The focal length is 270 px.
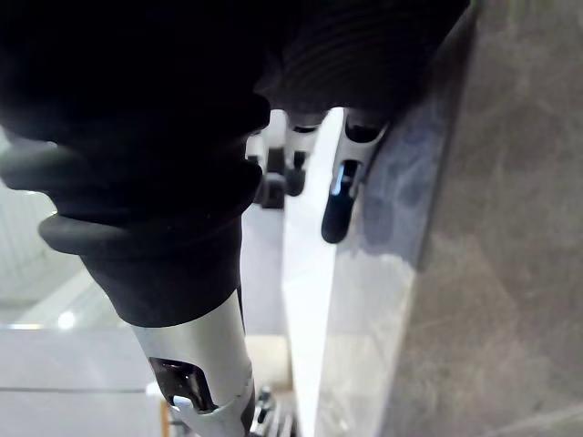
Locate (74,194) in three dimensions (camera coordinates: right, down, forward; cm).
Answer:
(-3.8, -0.6, 4.9)

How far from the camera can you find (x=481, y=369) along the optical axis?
101 mm

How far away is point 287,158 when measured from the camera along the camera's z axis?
148mm

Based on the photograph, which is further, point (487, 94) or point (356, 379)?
point (356, 379)

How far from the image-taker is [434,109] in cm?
7.6

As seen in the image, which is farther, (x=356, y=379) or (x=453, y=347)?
(x=356, y=379)

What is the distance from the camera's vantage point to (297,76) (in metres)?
0.069

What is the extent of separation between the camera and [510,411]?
4.41 inches

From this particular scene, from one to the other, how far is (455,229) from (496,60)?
0.044 metres

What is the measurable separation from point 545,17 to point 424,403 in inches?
5.03

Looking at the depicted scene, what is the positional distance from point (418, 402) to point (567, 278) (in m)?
0.068

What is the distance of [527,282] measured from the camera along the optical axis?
3.50 inches

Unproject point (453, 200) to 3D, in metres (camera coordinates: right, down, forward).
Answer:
(0.048, -0.008, 0.079)

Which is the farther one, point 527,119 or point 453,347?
point 453,347

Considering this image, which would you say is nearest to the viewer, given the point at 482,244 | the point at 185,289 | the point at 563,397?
the point at 185,289

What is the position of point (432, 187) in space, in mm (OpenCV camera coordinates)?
(42, -12, 79)

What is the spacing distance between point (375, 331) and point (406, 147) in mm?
70

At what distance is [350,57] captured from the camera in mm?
64

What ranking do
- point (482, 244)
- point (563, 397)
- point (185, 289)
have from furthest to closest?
1. point (563, 397)
2. point (482, 244)
3. point (185, 289)

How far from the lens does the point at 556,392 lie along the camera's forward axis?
0.109 meters

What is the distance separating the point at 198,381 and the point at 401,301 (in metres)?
0.067

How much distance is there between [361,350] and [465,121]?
0.323ft

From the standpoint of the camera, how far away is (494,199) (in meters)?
0.079
